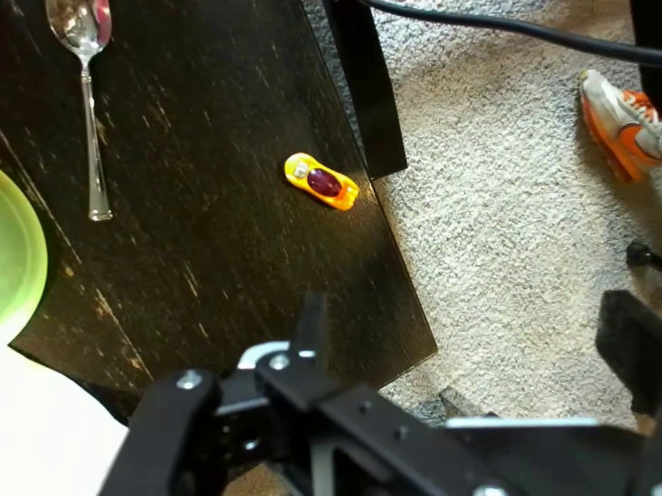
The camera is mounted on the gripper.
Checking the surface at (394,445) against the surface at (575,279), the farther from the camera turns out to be the surface at (575,279).
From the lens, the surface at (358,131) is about 79.1 cm away.
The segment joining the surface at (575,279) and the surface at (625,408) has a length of 39.0 cm.
